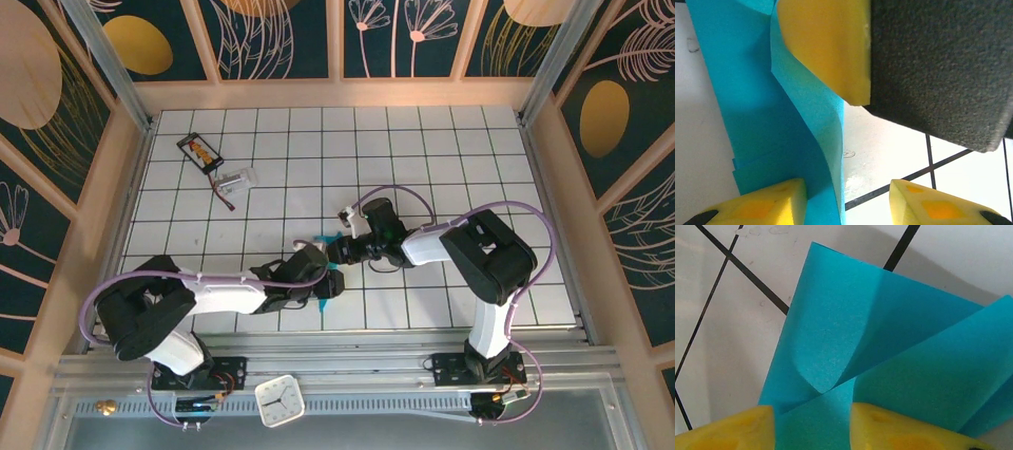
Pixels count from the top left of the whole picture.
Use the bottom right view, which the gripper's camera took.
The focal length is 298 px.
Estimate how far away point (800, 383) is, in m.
0.10
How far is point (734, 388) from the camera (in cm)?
15.4
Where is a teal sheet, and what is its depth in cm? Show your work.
Position in the image: (888, 337)
Endpoints: (773, 360), (1005, 420)
Apparent size = sqrt((1005 - 773)**2 + (420 - 360)**2) = 240 px
Physical size ~ 7.2 cm
Distance = focal length * physical size / apparent size = 298 * 7.2 / 240 = 8.9 cm
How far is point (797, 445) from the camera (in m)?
0.10
